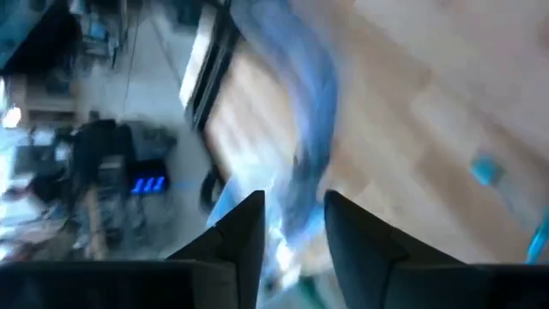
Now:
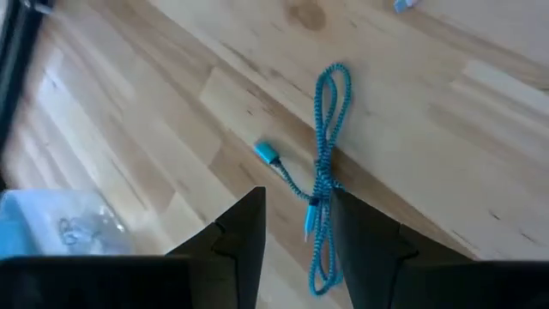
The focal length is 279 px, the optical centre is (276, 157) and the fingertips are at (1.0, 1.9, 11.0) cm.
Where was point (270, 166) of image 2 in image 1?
[486, 186]
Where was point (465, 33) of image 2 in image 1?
out of view
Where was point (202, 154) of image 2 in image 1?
[405, 154]
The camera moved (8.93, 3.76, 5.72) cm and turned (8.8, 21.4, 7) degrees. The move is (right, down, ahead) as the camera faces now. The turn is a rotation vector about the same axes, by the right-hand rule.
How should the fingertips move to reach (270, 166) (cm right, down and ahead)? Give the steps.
Same point in image 1: (486, 186)
Lens distortion: small
With the camera's turn undone = (486, 186) rotated by (-8.8, -21.4, -7) degrees = (360, 205)
Parallax in x = 360 - 270 = 90 px
Pixels from centre = 360 - 276 = 84 px
Depth = (focal length * move right - pixels from centre * move ahead) / parallax = (279 * 8.93 - 84 * 5.72) / 90 = (2491.47 - 480.48) / 90 = 2010.99 / 90 = 22.3 cm
Right of the camera = (x - centre x) * depth / focal length = (270 - 276) * 22.3 / 279 = -0.5 cm
Down from the camera = (y - centre y) * depth / focal length = (166 - 157) * 22.3 / 279 = 0.7 cm
From the fingertips = (right, down, depth) - fingertips = (-0.5, 0.7, 22.3) - (1.0, 1.9, 11.0) = (-1.5, -1.2, 11.3) cm
Would the fingertips close on that exact spot? no
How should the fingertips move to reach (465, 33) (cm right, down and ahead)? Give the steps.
Same point in image 1: out of view, so can't triangulate
Depth ≈ 15.8 cm
Right of the camera ≈ 10.9 cm
Down from the camera ≈ -7.1 cm
From the fingertips = (right, down, depth) - fingertips = (10.9, -7.1, 15.8) - (1.0, 1.9, 11.0) = (9.9, -9.0, 4.8) cm
Would the fingertips close on that exact spot? no
